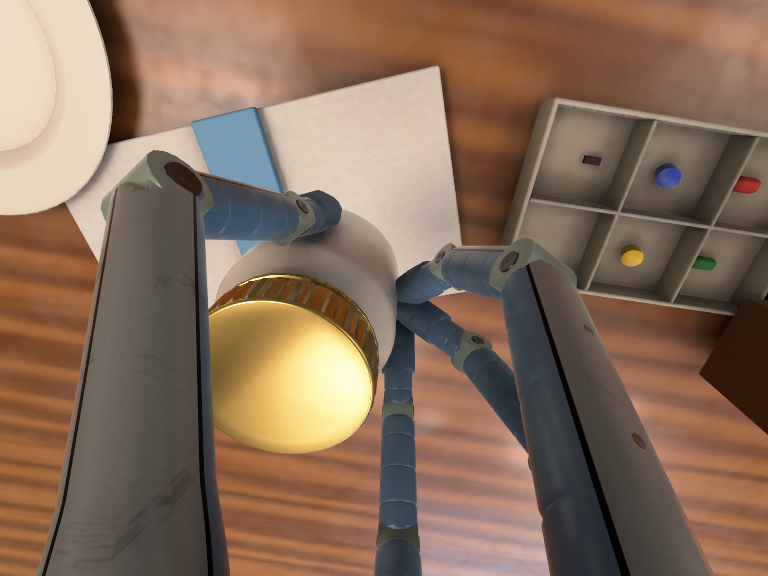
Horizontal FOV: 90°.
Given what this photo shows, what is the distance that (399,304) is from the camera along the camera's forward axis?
0.16m

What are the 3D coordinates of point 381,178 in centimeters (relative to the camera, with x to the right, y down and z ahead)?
(-0.2, -8.7, 30.2)

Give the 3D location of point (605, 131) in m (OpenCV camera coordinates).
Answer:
(0.168, -0.119, 0.289)

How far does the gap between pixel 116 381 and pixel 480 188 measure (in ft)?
1.00

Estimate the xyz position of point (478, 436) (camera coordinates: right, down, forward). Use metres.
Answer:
(0.106, 0.167, 0.430)

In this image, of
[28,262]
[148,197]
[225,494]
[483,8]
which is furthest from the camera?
[225,494]

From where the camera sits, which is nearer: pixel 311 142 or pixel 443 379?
pixel 311 142

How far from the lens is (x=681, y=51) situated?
10.61 inches

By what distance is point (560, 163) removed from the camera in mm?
300

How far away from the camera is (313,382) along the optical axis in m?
0.12

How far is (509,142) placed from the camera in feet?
0.98

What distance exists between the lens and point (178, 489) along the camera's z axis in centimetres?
3.9

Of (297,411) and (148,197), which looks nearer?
(148,197)

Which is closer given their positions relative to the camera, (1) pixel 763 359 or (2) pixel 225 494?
(1) pixel 763 359

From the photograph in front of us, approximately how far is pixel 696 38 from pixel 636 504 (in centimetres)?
35.6

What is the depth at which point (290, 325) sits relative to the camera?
0.11m

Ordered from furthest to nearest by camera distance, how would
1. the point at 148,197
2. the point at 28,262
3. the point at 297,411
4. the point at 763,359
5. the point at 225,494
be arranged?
1. the point at 225,494
2. the point at 28,262
3. the point at 763,359
4. the point at 297,411
5. the point at 148,197

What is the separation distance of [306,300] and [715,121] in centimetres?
35.0

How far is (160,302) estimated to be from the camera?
5.1 cm

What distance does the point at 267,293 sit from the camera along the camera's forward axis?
0.346ft

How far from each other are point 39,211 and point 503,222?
15.18 inches

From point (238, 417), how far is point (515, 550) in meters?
0.55

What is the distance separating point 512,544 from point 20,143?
0.68m
